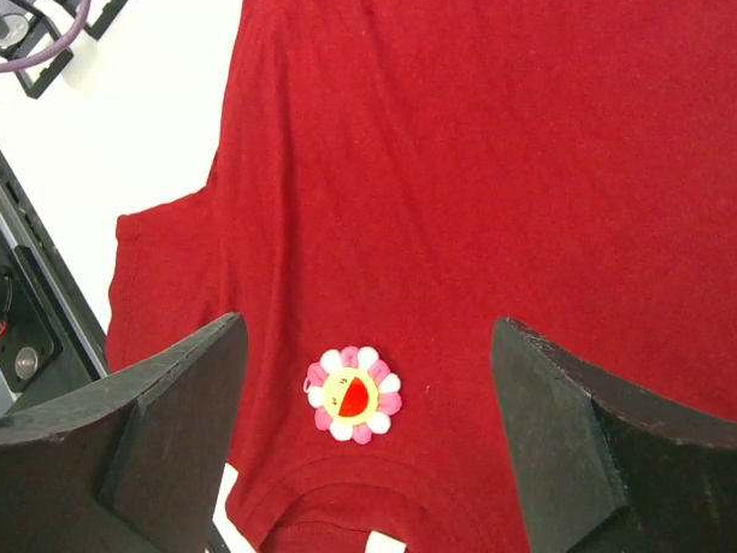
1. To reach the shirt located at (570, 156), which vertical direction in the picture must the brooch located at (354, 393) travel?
up
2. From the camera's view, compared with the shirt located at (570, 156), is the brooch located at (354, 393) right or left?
left
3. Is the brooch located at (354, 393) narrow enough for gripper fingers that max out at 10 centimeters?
yes
